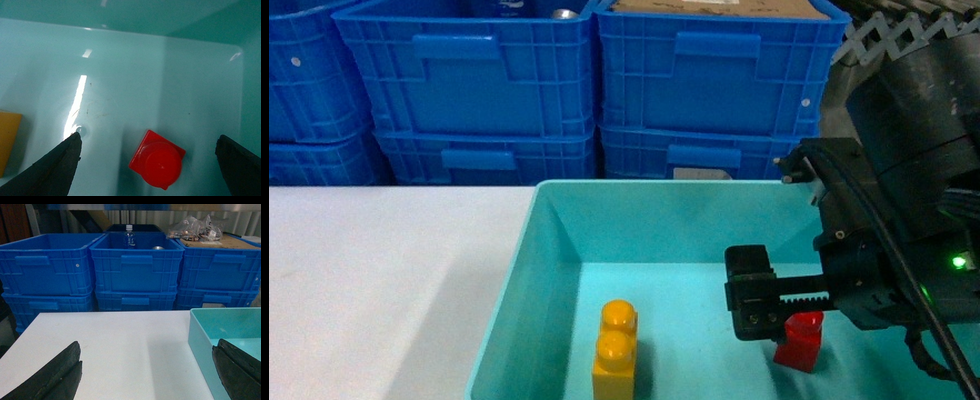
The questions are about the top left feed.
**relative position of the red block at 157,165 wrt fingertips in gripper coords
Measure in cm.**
0.6 cm to the right, 1.3 cm down and 0.9 cm back

